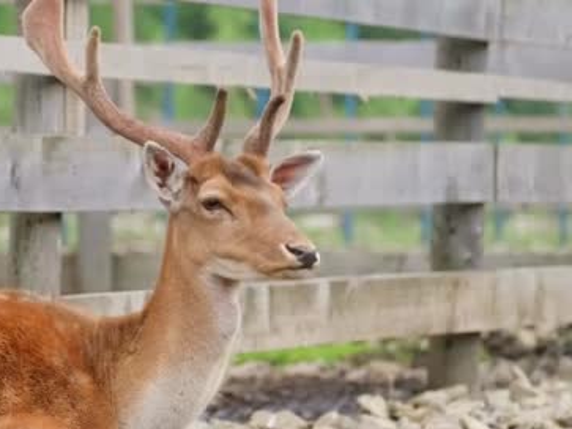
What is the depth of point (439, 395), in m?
18.125
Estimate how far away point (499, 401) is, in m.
17.859
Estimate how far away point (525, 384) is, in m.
18.328
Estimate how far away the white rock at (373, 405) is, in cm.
1737.5
